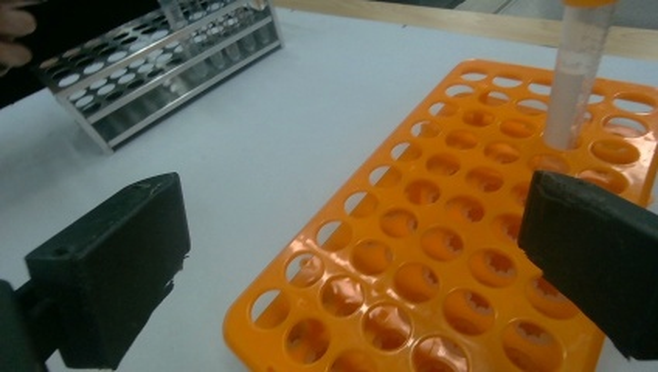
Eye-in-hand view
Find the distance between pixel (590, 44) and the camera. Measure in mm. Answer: 136
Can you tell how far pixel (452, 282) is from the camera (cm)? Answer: 13.8
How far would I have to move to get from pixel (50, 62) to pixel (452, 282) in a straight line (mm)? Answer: 432
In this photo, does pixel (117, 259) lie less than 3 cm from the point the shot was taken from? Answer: No
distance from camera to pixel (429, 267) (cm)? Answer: 14.4
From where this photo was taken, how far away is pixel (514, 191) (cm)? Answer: 16.3
